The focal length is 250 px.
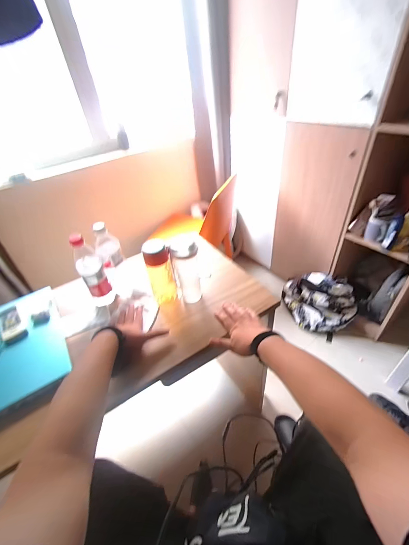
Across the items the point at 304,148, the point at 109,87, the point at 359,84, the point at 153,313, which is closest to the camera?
the point at 153,313

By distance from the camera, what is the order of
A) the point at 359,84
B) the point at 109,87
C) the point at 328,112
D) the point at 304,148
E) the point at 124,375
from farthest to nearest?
the point at 109,87 → the point at 304,148 → the point at 328,112 → the point at 359,84 → the point at 124,375

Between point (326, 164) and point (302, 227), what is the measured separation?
14.67 inches

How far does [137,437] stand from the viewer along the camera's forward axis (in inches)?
48.71

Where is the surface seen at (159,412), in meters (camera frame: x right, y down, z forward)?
(-0.240, 0.742, 1.325)

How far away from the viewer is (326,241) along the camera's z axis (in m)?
1.378

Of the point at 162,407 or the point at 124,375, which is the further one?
the point at 162,407

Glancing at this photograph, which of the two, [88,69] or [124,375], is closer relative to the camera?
[124,375]

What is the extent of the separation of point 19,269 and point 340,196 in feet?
5.620

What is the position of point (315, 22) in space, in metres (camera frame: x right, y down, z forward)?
(0.446, -1.003, 1.002)

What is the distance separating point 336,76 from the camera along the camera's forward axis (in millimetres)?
1028

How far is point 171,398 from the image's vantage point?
1.375 metres

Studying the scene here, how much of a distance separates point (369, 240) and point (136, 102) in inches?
61.21

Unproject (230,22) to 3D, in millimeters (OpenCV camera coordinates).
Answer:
(132, -1258, 1253)

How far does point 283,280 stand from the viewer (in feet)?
5.889

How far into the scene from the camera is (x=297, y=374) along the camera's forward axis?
0.440 metres

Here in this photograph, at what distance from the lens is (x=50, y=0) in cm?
109.7

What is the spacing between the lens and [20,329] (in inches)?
26.01

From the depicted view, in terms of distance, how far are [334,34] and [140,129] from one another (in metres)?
1.145

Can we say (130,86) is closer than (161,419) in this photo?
No

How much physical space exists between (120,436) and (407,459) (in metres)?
1.217

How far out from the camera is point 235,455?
3.005 feet

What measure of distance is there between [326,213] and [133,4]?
1.471 m
